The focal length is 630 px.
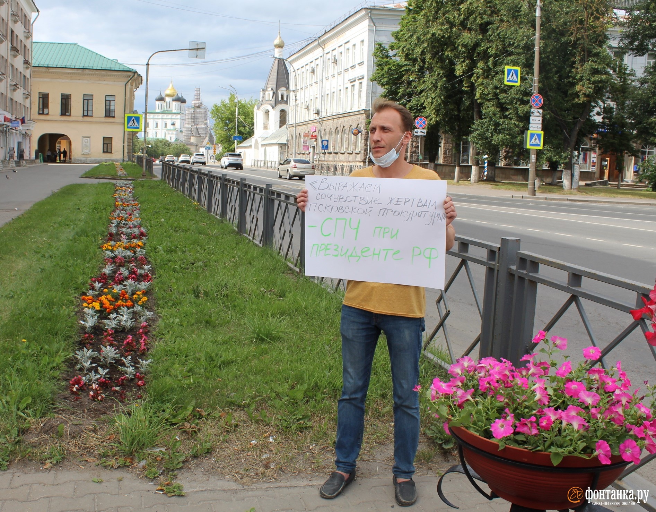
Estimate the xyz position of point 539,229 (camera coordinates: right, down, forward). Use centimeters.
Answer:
(475, -60, 1420)

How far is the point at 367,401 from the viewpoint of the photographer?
3.95 meters

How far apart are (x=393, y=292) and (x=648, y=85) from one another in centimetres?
3566

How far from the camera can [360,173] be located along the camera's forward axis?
121 inches

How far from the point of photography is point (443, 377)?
13.6 ft

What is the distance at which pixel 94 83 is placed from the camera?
64.8 m

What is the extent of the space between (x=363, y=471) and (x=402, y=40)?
44703 mm

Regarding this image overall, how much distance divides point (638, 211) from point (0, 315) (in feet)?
69.9

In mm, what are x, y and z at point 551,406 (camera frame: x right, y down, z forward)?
(711, 476, 2012)

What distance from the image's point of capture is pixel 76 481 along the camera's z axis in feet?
9.78

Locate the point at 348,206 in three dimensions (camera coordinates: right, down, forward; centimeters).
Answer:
(10, -24, 305)

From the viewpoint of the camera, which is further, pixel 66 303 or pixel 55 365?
pixel 66 303

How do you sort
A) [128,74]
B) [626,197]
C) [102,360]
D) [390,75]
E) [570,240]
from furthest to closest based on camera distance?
[128,74] > [390,75] > [626,197] > [570,240] > [102,360]

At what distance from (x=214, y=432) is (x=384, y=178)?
1.68 meters

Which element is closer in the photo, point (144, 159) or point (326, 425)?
point (326, 425)

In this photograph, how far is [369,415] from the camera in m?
3.84

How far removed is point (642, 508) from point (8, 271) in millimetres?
6743

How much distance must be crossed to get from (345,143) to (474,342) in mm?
60025

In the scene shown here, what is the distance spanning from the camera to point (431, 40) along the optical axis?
39.2 meters

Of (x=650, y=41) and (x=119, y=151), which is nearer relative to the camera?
(x=650, y=41)

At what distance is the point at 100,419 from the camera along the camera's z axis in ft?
11.7

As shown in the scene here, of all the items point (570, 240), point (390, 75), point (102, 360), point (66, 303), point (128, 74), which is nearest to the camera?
point (102, 360)

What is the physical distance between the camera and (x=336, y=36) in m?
65.6
